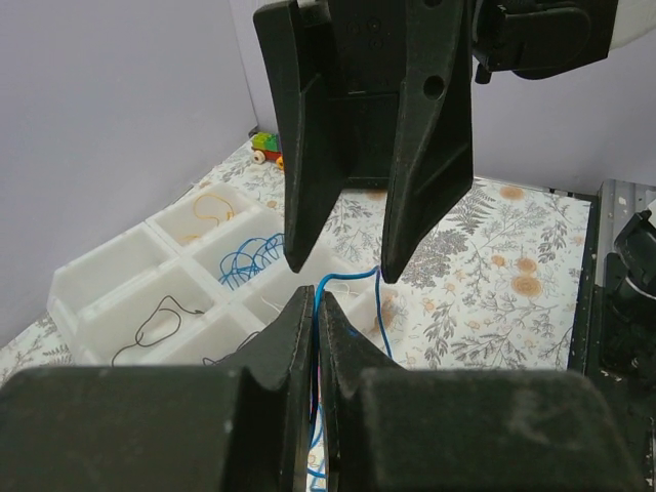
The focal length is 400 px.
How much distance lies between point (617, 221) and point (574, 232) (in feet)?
0.248

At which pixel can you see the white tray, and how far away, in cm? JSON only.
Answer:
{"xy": [103, 272], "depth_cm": 60.9}

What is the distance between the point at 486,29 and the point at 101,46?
60.7 cm

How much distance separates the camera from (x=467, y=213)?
0.683 meters

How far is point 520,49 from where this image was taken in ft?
0.756

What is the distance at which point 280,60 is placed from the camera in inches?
7.26

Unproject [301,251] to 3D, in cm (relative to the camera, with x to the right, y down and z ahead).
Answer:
(-0.9, 0.1, 19.3)

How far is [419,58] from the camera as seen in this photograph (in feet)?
0.509

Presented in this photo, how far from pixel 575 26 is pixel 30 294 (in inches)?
28.88

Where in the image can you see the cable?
(377, 308)

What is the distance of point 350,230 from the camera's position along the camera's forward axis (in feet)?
2.248

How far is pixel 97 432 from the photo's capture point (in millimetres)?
30

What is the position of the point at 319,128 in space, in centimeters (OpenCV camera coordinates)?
(0.0, -6.0, 19.9)

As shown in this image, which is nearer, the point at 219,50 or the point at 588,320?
the point at 588,320

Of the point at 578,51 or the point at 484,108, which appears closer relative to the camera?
the point at 578,51

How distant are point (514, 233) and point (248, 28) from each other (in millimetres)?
658

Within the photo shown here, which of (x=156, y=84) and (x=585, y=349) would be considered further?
(x=156, y=84)

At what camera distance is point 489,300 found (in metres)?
0.553

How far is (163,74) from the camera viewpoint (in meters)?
0.722
